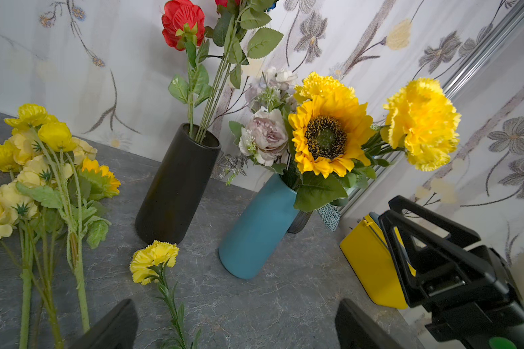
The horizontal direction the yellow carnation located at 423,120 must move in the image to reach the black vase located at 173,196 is left.
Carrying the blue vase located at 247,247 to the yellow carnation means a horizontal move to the right in the frame.
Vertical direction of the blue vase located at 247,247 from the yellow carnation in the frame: down
